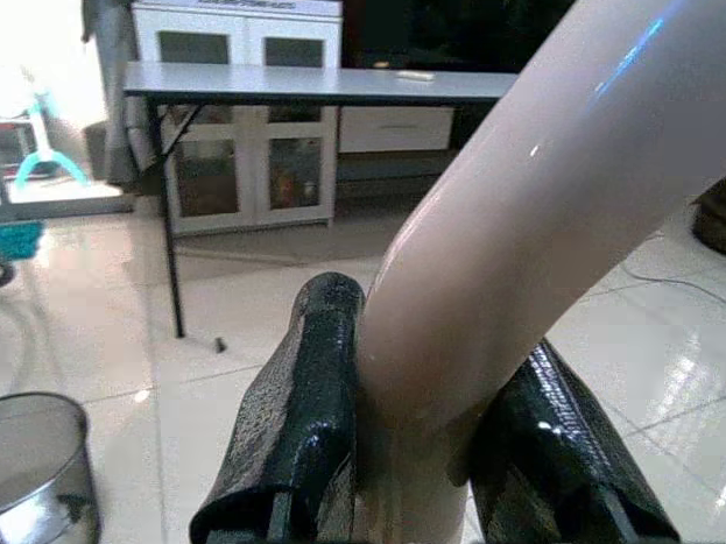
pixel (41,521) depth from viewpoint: 27 inches
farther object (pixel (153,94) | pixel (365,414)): pixel (153,94)
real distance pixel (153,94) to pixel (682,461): 55 inches
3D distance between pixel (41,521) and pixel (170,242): 26 inches
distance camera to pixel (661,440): 42 inches
